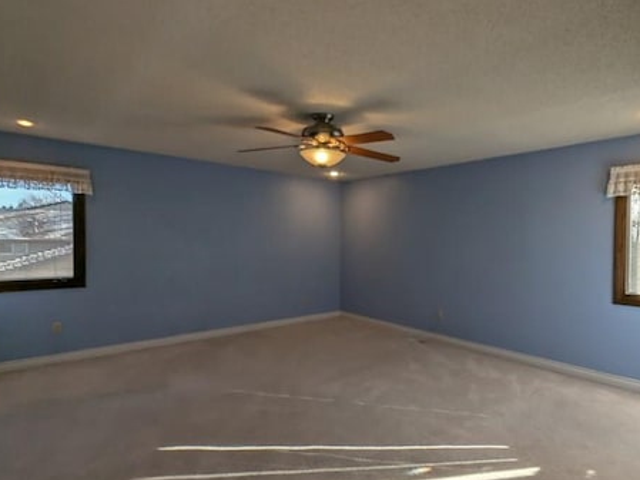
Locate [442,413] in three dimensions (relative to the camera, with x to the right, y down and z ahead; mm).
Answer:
(959, 1348, 2894)

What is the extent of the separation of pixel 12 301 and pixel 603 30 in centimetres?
526

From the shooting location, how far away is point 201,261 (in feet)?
17.5

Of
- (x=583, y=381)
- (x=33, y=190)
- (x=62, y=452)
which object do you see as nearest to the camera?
(x=62, y=452)

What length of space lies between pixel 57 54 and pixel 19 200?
8.46 feet

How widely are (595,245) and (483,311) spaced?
4.72 feet

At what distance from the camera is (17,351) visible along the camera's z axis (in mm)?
4260

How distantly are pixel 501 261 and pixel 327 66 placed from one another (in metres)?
3.12

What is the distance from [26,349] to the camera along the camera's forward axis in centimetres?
430

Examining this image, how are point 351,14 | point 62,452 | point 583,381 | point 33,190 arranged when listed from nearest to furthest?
point 351,14
point 62,452
point 583,381
point 33,190

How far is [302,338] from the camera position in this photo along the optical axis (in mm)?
5235

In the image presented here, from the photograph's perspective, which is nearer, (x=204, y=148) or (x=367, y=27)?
(x=367, y=27)

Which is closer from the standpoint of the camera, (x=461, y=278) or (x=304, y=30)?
(x=304, y=30)

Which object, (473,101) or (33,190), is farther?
(33,190)

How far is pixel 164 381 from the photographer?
12.5 ft

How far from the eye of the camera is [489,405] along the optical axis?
9.84 ft

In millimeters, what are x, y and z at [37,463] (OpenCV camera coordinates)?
(-1629, 1319, 2504)

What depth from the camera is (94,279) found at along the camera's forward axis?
4661 millimetres

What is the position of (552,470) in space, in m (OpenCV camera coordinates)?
(1.37, 1.36, 2.11)

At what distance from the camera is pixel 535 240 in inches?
155

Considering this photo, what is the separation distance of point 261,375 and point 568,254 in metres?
3.29

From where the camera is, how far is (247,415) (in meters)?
3.03

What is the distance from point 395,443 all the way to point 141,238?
3.78 m
